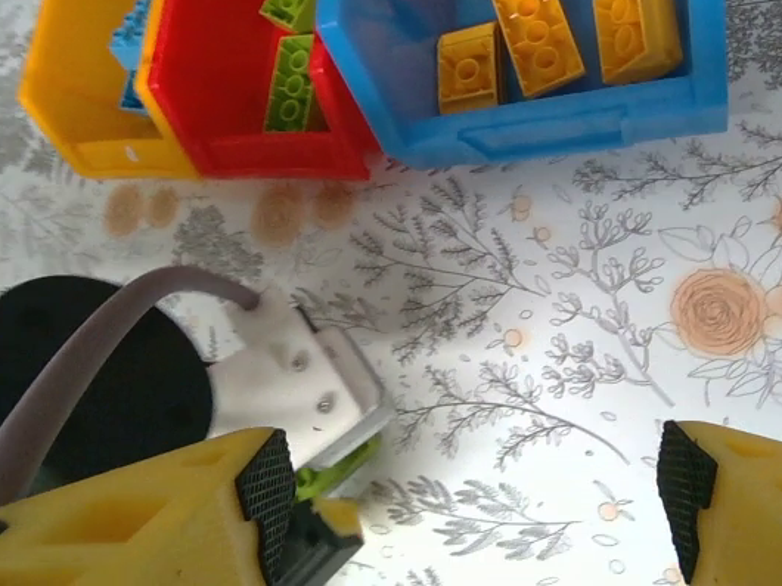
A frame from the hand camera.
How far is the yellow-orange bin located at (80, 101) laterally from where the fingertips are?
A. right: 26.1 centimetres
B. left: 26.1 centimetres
B

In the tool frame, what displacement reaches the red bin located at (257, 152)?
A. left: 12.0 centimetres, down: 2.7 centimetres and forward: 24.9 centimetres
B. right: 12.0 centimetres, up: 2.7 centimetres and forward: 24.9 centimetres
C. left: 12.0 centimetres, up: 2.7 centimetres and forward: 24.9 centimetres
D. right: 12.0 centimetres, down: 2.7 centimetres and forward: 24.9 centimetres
A

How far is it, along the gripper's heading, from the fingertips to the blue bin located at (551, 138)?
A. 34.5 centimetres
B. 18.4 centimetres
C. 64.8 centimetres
B

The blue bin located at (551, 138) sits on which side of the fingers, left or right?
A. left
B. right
B

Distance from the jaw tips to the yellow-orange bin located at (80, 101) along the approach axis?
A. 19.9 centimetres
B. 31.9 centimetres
B

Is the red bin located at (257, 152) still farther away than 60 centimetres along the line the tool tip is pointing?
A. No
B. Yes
A

